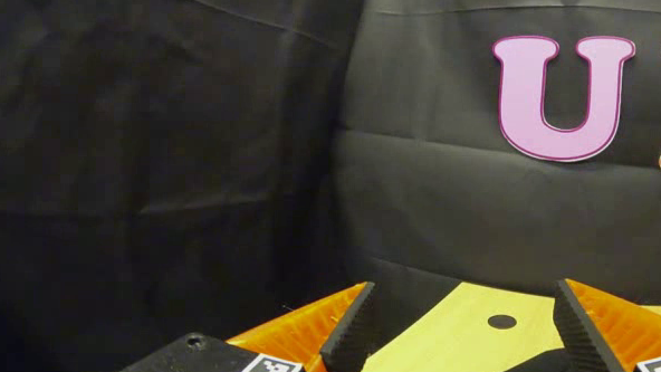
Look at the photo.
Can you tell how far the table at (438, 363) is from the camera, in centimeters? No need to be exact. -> 46 centimeters.
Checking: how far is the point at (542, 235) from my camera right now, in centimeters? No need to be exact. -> 62 centimeters.
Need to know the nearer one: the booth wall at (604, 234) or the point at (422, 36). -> The booth wall at (604, 234).
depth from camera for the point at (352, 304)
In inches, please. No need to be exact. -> 6 inches.
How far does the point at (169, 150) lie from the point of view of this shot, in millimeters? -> 567 millimeters.
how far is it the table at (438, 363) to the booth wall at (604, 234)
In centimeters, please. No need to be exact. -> 42 centimeters.
